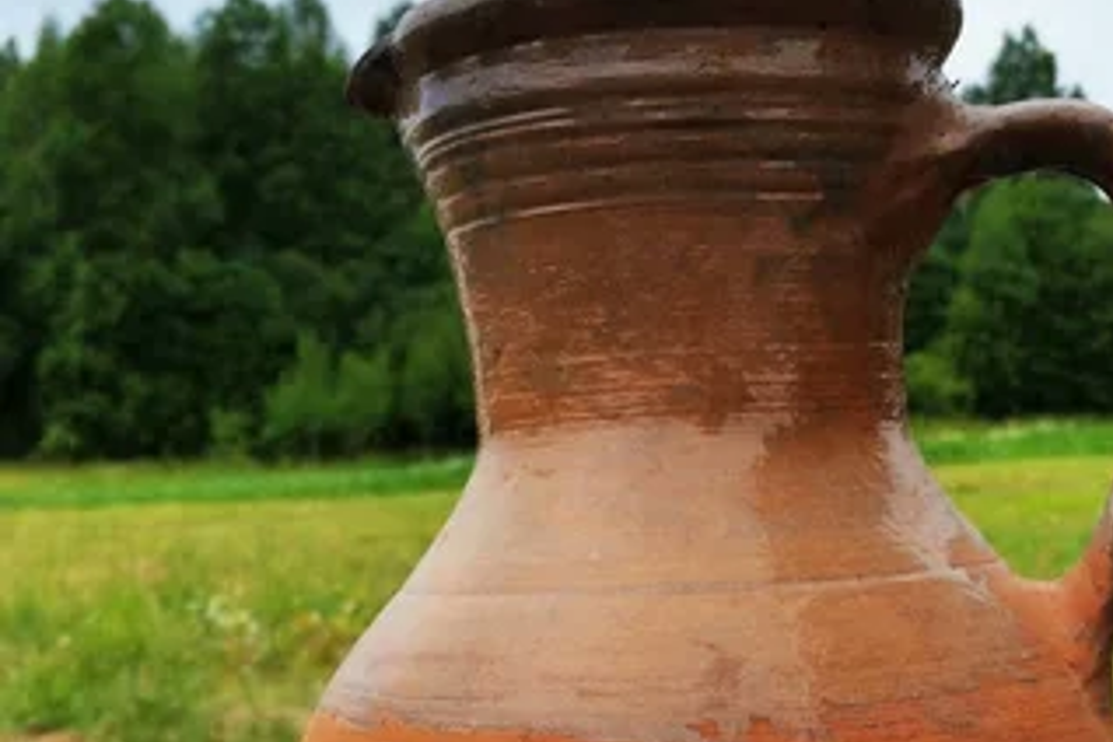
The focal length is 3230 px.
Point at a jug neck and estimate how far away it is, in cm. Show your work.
Position in the image: (677, 320)
Endpoints: (463, 306), (901, 330)
Apparent span = sqrt((901 - 463)**2 + (330 - 306)**2) = 439 px
True span ~ 8.3 cm
Distance from the camera = focal length * true span / apparent span = 3230 * 8.3 / 439 = 61.1 cm
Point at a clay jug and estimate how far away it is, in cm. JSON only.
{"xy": [729, 694], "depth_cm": 57.8}
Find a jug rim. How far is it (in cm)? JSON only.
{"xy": [663, 1], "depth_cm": 59.3}
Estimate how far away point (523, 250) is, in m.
0.617
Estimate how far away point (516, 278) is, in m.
0.619
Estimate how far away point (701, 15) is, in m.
0.595
